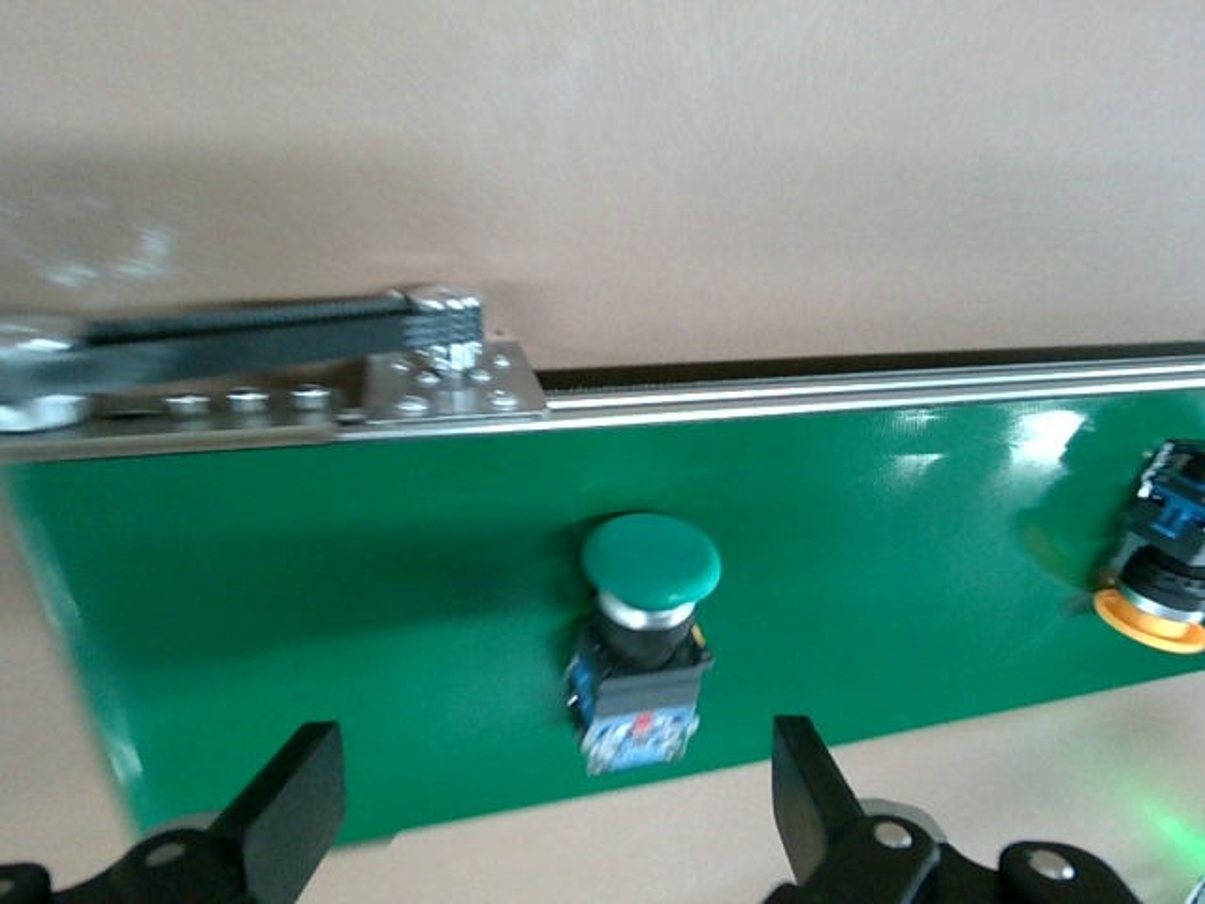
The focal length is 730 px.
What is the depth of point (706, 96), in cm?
23.8
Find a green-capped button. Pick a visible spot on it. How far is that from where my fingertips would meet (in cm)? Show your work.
Where the fingertips would meet: pixel (562, 736), depth ≈ 16.4 cm
Green-capped button: pixel (650, 560), depth ≈ 21.1 cm
Ahead = object depth − fingertip depth = 21.1 − 16.4 = 4.7 cm
Right of the fingertips ≈ 2.2 cm
Down from the fingertips ≈ -3.3 cm
Total distance = √(ahead² + right² + down²) = √(4.7² + 2.2² + (-3.3)²) = 6.1 cm
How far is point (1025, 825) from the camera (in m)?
0.517
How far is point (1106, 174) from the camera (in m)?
0.292
